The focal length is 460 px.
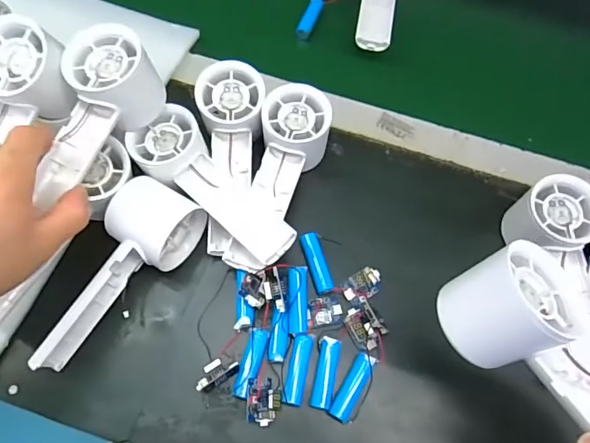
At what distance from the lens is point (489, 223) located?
0.404 meters

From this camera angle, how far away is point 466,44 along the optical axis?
1.044 m

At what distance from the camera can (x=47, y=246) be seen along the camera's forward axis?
28.3 cm

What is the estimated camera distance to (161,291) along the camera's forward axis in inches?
14.40

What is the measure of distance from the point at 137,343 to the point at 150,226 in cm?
9.2

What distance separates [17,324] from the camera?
1.151ft

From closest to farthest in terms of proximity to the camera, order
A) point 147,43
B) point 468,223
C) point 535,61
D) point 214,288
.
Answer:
point 214,288
point 468,223
point 147,43
point 535,61

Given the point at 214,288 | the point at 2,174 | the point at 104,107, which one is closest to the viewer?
the point at 2,174

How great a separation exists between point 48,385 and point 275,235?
20.1 cm

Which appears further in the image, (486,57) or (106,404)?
(486,57)

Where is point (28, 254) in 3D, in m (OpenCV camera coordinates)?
(-0.160, 0.020, 0.273)

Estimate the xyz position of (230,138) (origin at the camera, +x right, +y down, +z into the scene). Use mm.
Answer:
(-55, -70, 384)

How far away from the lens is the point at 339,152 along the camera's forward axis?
0.422 metres

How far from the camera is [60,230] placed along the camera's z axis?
0.946ft

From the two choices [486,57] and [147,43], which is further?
[486,57]

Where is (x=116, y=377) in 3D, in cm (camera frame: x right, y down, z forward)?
(-13.4, 11.7, 34.1)

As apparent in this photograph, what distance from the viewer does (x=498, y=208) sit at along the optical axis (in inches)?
15.85

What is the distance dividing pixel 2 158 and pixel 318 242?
225 mm

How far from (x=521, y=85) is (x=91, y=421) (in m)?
0.940

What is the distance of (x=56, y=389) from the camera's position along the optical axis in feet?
1.100

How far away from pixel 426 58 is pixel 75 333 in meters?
1.036

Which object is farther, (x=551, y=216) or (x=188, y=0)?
(x=188, y=0)

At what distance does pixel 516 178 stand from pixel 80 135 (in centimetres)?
37.6
